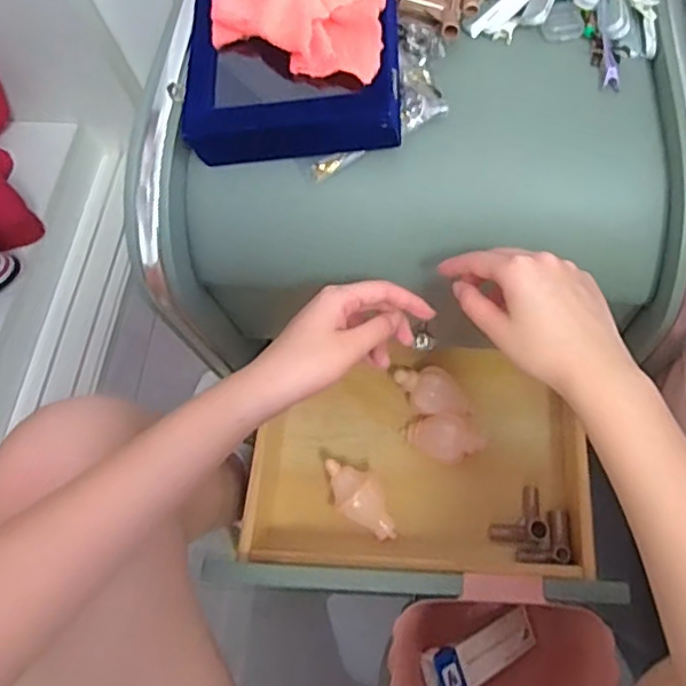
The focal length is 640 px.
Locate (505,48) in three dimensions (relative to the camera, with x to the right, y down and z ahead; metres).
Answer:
(0.139, -0.250, 0.495)

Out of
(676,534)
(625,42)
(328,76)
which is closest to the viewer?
(676,534)

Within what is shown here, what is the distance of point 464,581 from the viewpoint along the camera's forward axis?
60.2 cm

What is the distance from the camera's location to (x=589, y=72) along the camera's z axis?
479 millimetres

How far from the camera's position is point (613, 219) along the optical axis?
1.599ft

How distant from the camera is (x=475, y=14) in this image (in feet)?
1.62

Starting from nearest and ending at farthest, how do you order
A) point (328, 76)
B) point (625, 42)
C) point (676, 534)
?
1. point (676, 534)
2. point (328, 76)
3. point (625, 42)

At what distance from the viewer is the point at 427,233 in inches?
21.17

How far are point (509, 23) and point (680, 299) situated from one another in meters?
0.27

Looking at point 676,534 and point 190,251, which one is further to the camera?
point 190,251

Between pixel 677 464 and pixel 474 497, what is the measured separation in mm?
414

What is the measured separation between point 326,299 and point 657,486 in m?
0.22

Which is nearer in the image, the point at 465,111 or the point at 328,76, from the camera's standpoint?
the point at 328,76

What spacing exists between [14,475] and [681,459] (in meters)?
0.38

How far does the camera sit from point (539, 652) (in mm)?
665

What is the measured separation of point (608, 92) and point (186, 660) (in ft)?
1.75

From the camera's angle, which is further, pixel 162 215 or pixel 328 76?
pixel 162 215

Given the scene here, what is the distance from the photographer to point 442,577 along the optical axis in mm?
614

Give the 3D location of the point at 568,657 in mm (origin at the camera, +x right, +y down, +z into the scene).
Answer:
(217, 284, 644)

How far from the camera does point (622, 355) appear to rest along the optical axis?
13.80 inches

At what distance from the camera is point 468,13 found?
0.49m

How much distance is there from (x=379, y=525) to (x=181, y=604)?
0.23 m

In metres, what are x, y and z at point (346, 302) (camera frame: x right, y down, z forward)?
(0.006, -0.031, 0.433)
